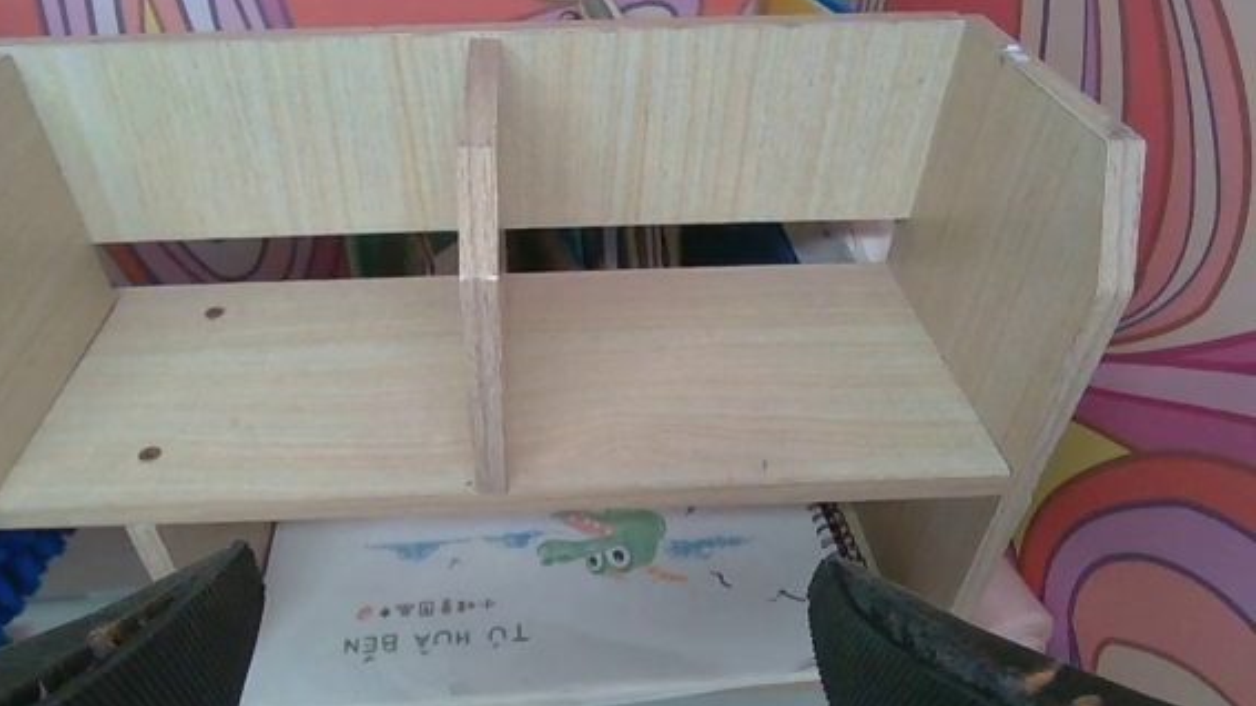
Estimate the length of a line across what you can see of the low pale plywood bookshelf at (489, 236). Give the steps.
True span ≈ 18.3 cm
Edge pixels: (489, 27), (489, 509)
Apparent span = 509 - 27 = 482 px
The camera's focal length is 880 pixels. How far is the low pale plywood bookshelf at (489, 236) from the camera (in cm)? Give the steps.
Depth = focal length × true span / apparent span = 880 × 18.3 / 482 = 33.4 cm
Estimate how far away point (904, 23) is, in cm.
33.0
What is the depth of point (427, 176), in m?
0.369
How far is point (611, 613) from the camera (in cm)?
41.1
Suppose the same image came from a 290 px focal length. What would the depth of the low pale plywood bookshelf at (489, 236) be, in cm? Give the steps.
Depth = focal length × true span / apparent span = 290 × 18.3 / 482 = 11.0 cm
